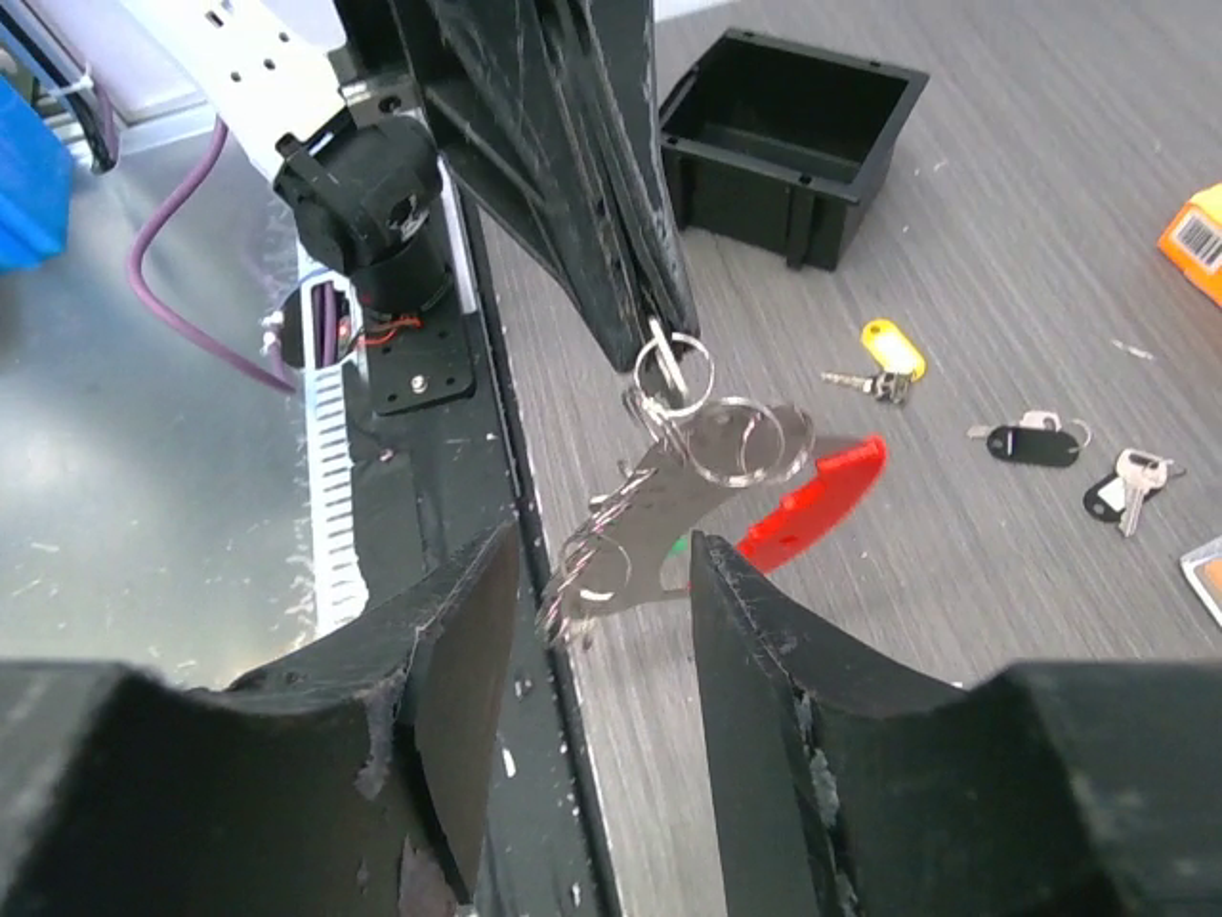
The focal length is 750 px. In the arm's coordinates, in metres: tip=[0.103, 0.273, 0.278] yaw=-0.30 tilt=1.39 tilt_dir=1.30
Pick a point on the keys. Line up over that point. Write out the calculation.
Keys: pixel (650, 516)
Going straight down, the gripper lands at: (676, 748)
Error right in the picture ≈ 0.007 m, ignoring height (the point only appears left of the landing spot because of the viewpoint)
Error up in the picture ≈ 0.029 m
Picture right, in the arm's axes = (cos(yaw), sin(yaw)) = (cos(-0.30), sin(-0.30)) = (0.955, -0.296)
Picture up, in the arm's axes = (-sin(yaw), cos(yaw)) = (0.296, 0.955)
Move = error right × picture right + error up × picture up = 0.007 × (0.955, -0.296) + 0.029 × (0.296, 0.955) = (0.015, 0.026) m
Target = tip + move = (0.103, 0.273) + (0.015, 0.026) = (0.118, 0.299) m
Length of the move = √(0.015² + 0.026²) = 0.030 m
Already lined up (within 0.02 m)? 0.030 ≥ 0.02, so no
